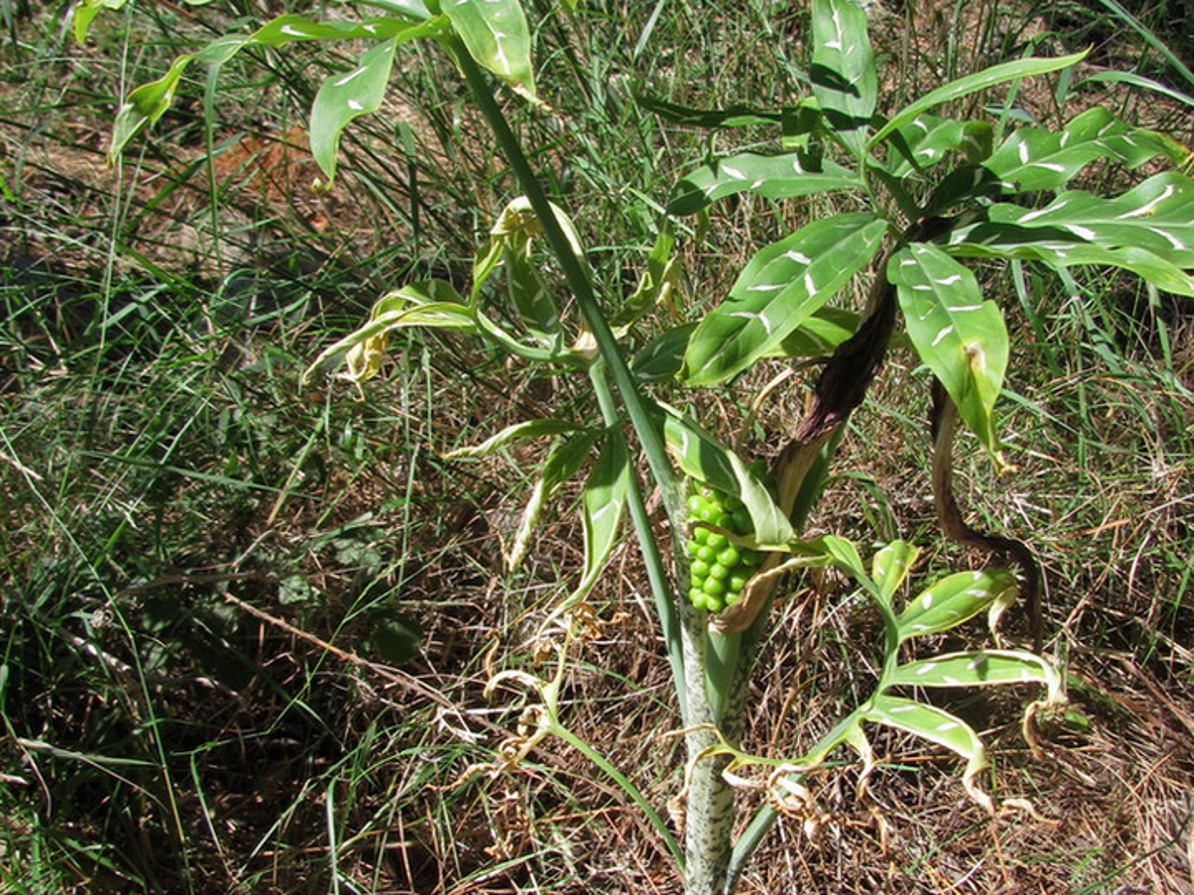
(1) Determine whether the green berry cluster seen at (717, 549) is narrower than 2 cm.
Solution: no
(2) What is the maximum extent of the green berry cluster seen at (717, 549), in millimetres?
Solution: 62 mm
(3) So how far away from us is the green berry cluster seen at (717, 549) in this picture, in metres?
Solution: 0.846 m
